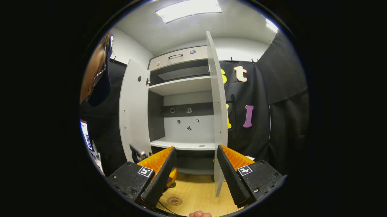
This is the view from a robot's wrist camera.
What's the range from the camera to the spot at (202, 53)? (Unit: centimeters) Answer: Depth: 46.4 cm.
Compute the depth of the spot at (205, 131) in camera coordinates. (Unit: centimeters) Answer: Estimated at 73.8 cm.
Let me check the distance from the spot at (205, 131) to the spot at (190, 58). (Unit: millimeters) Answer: About 636 mm apart.
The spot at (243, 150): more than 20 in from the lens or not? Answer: Yes
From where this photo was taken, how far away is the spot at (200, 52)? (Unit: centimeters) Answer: 46.6 cm or so.
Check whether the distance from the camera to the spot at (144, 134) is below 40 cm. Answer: No
